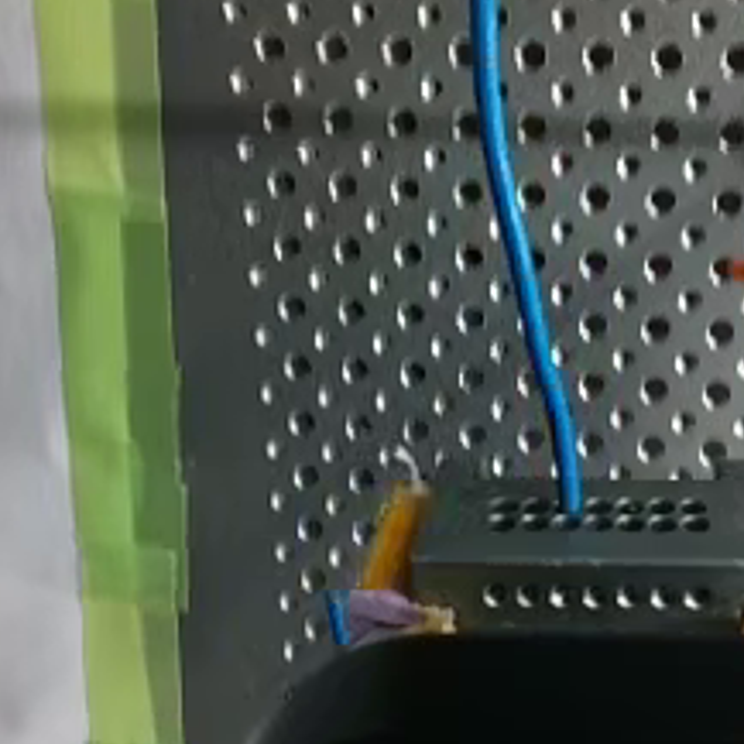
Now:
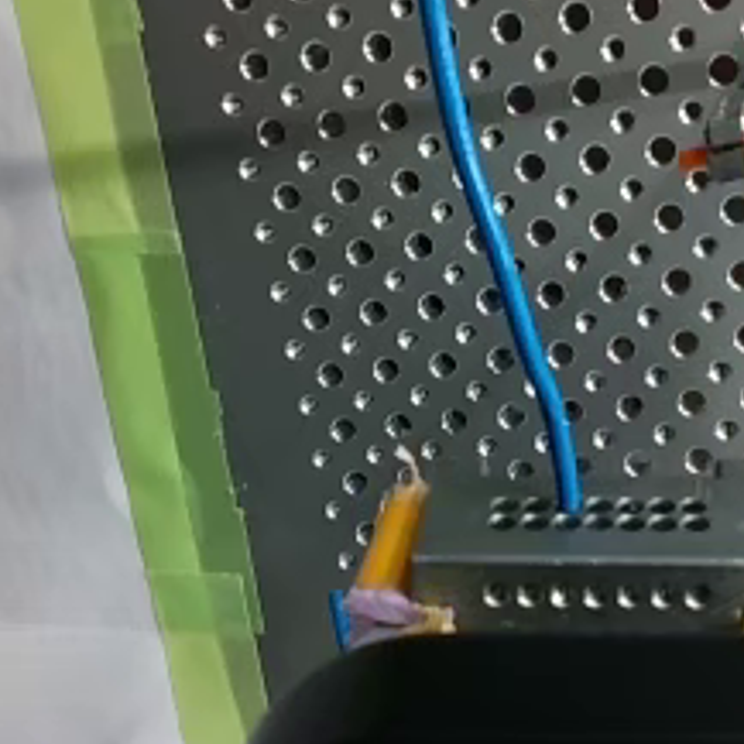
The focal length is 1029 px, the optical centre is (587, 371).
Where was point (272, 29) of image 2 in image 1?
[294, 12]
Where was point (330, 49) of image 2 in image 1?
[350, 44]
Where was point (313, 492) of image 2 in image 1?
[260, 479]
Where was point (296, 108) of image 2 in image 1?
[305, 96]
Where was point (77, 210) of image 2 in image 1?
[61, 160]
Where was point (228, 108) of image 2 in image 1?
[235, 83]
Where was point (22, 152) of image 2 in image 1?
[12, 91]
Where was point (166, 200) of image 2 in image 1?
[157, 166]
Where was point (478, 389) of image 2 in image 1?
[445, 403]
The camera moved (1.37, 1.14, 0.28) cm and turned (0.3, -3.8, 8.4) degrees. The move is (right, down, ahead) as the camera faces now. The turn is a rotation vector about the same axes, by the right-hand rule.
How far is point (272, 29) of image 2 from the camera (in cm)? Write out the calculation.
Same point in image 1: (294, 12)
Lens distortion: small
Corrected for the turn = (294, 12) rotated by (-0.3, 3.8, -8.4) degrees = (319, 65)
Disparity in x = 319 - 272 = 47 px
Pixels from centre = 319 - 587 = -268 px
Depth = (focal length × move right - pixels from centre × move ahead) / disparity = (1029 × 1.37 - (-268) × 0.28) / 47 = (1409.73 - (-75.04)) / 47 = 1484.77 / 47 = 31.6 cm
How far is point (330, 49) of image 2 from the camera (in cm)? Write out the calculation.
Same point in image 1: (350, 44)
Lens distortion: small
Corrected for the turn = (350, 44) rotated by (-0.3, 3.8, -8.4) degrees = (377, 87)
Disparity in x = 377 - 330 = 47 px
Pixels from centre = 377 - 587 = -210 px
Depth = (focal length × move right - pixels from centre × move ahead) / disparity = (1029 × 1.37 - (-210) × 0.28) / 47 = (1409.73 - (-58.8)) / 47 = 1468.53 / 47 = 31.2 cm
